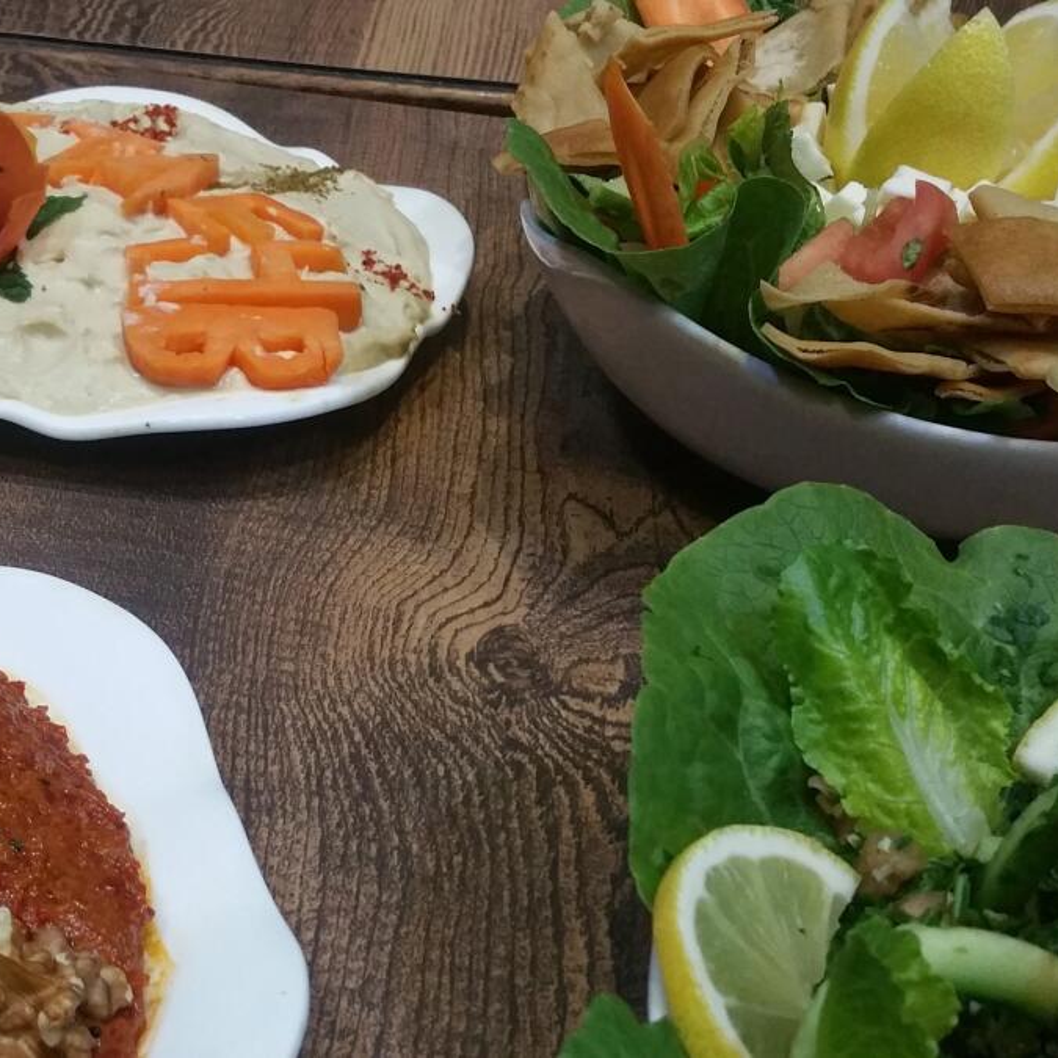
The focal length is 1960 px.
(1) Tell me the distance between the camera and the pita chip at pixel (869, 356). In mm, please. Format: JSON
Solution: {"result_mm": 425}
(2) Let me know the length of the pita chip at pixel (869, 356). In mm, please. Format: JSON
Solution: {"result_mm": 48}
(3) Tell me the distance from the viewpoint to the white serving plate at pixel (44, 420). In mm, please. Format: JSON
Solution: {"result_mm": 488}
